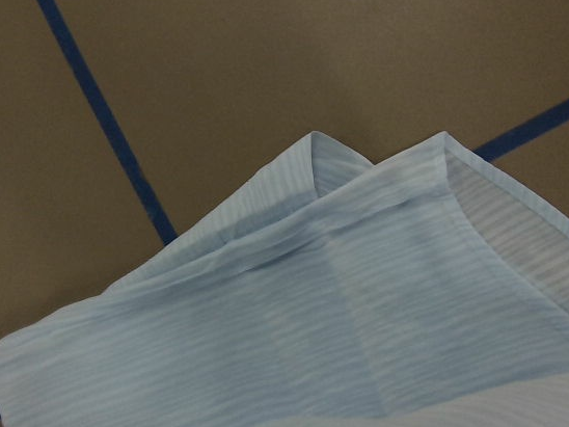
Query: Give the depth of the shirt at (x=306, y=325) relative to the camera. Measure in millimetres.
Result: 257 millimetres
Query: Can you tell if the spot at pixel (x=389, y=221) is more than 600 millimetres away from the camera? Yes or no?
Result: No
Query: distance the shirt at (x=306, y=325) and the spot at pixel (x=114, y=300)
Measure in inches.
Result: 4.4 inches
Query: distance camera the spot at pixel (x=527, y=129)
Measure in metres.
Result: 0.245 metres
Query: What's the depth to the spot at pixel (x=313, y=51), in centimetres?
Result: 26.4 centimetres
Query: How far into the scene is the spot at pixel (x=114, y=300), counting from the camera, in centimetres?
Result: 27.8 centimetres
